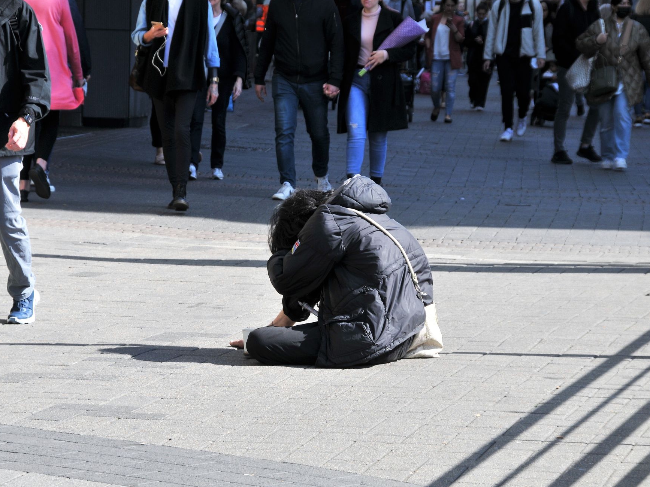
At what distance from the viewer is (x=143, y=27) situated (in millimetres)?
18916

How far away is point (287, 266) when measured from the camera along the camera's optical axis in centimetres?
1017

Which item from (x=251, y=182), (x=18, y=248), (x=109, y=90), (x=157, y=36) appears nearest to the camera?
(x=18, y=248)

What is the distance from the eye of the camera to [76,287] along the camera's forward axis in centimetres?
1395

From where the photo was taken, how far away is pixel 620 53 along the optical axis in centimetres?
2508

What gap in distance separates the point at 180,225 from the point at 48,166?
2.23 m

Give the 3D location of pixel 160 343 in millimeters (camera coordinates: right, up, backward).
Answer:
(-822, -503, -11348)

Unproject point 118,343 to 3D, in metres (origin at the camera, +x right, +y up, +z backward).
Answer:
(-1.03, -0.50, -11.27)

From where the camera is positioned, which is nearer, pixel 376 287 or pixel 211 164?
pixel 376 287

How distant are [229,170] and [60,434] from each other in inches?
645

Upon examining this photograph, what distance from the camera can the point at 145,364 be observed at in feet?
34.4

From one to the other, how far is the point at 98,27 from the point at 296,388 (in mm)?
21901

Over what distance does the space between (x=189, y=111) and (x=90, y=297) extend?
17.7 feet

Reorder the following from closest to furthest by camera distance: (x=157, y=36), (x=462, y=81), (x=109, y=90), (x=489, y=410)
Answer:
(x=489, y=410) < (x=157, y=36) < (x=109, y=90) < (x=462, y=81)

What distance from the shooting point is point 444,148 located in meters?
29.8

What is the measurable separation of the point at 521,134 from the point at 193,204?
12.6 metres

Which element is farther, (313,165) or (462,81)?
(462,81)

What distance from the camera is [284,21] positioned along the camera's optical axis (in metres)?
20.0

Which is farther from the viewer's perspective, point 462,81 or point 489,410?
point 462,81

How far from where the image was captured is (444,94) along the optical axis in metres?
47.5

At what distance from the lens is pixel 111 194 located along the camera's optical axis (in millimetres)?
21371

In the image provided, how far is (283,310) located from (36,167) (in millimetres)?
8523

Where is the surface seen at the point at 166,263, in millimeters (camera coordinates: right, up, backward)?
(-1097, -140, -15686)
